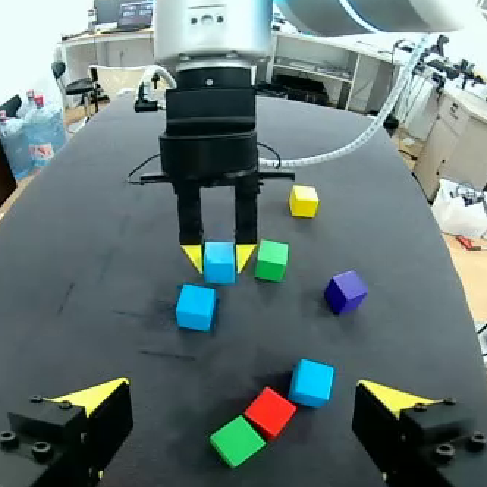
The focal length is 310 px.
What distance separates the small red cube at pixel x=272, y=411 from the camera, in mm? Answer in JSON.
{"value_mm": 222}
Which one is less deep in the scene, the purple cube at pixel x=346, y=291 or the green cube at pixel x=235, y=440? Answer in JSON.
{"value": "green cube"}
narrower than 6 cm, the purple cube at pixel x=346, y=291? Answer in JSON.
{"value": true}
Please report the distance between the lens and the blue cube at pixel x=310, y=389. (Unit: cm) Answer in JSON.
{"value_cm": 23.4}
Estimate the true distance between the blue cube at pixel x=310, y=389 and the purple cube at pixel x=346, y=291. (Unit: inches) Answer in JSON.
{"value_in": 4.4}
